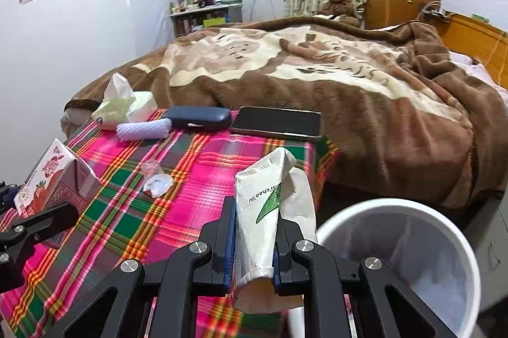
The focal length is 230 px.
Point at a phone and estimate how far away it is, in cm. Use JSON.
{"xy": [277, 124], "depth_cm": 38.7}
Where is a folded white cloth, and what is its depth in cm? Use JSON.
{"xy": [144, 129], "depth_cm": 39.0}
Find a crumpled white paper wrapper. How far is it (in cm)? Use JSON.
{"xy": [263, 209], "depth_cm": 9.4}
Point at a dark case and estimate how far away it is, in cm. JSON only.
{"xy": [197, 118], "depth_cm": 39.9}
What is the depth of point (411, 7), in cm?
116.6
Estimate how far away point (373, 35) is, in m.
1.123
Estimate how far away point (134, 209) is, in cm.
27.6
